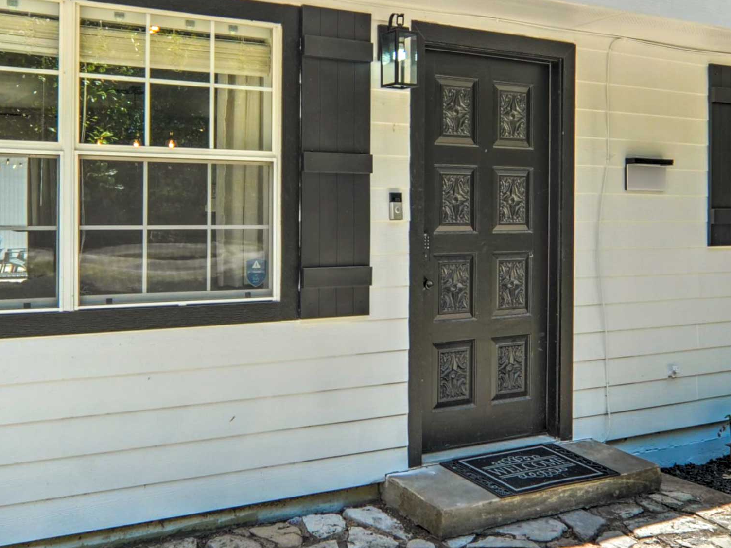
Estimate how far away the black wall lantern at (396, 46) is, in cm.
371.9
